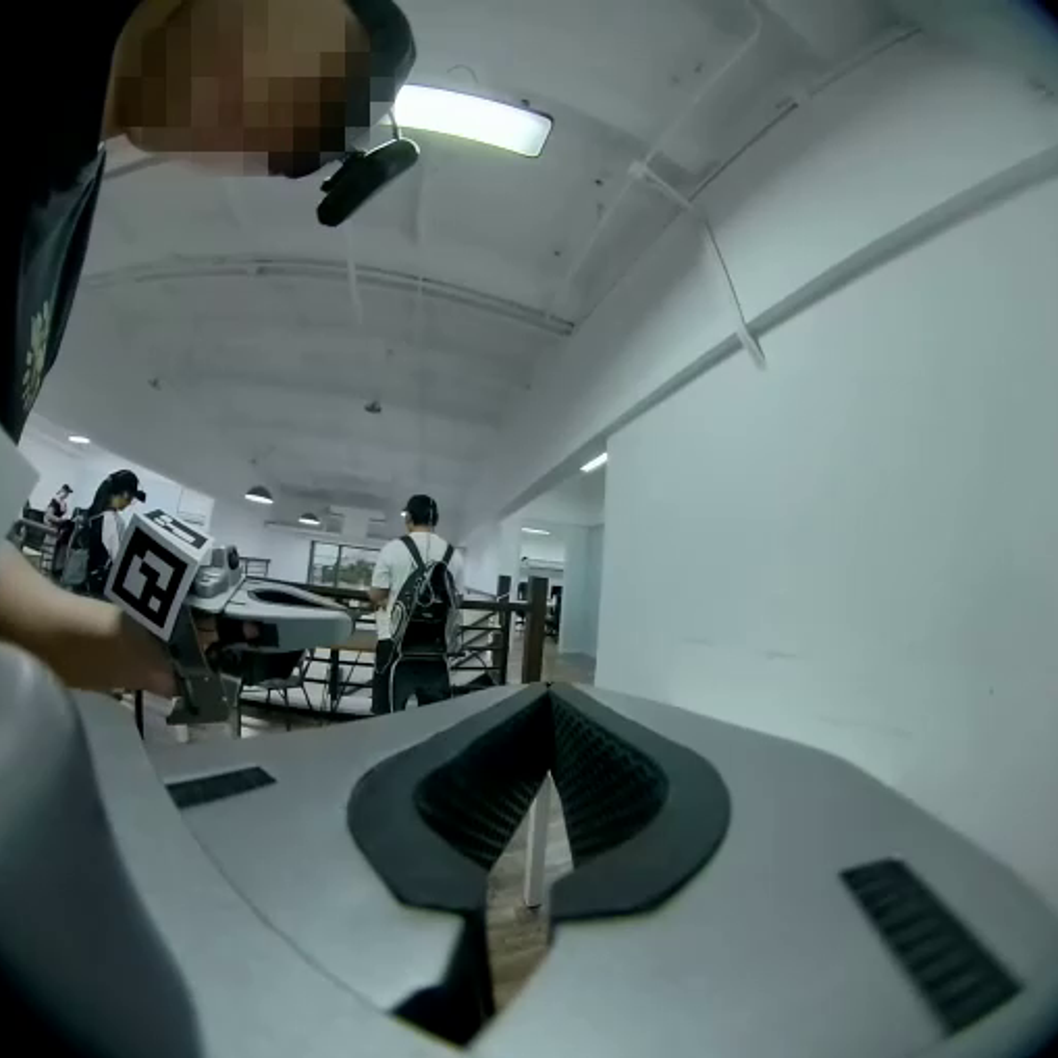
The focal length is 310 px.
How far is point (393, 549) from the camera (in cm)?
160.9
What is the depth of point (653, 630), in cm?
128.8
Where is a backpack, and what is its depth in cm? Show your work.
Position in the image: (425, 612)
Endpoints: (395, 596), (458, 596)
Size in pixels = 458 - 395 = 63 px
Physical size: about 32.0 cm
Depth = focal length * physical size / size in pixels = 310 * 32.0 / 63 = 157.5 cm
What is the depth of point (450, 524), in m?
5.668
